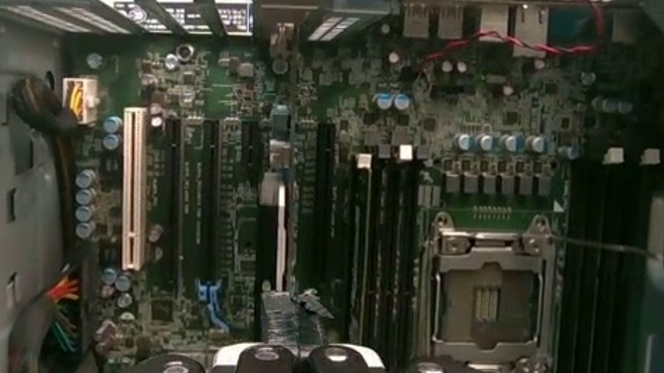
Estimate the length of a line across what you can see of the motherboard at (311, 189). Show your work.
True span: about 27.3 cm
Edges: (77, 179), (572, 201)
Apparent span = sqrt((572 - 77)^2 + (201 - 179)^2) = 495 px
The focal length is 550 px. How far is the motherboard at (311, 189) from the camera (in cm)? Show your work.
Distance from the camera = focal length * true span / apparent span = 550 * 27.3 / 495 = 30.3 cm
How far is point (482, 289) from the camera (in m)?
0.308
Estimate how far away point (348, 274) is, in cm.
30.5
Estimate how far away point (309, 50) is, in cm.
29.9
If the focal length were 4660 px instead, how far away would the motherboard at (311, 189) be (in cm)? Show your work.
Distance from the camera = focal length * true span / apparent span = 4660 * 27.3 / 495 = 257.0 cm
